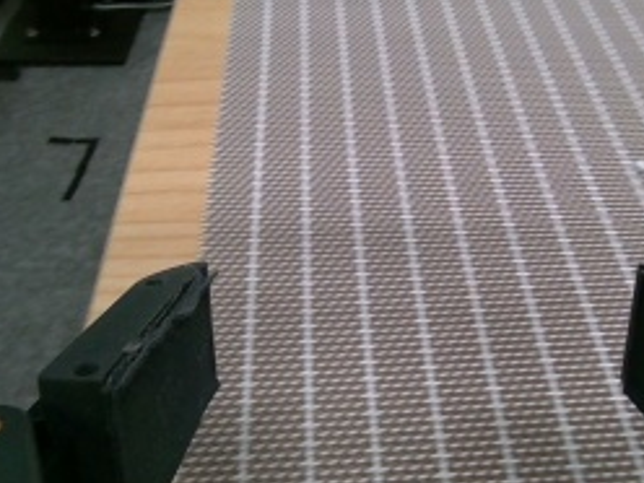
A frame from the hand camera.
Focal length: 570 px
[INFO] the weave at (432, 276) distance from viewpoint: 13.2 cm
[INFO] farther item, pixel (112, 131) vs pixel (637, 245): pixel (112, 131)
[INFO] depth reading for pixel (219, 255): 13.9 cm
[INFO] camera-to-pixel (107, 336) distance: 7.5 cm
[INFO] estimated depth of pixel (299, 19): 19.9 cm
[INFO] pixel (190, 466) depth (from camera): 10.9 cm
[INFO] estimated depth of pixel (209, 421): 11.4 cm
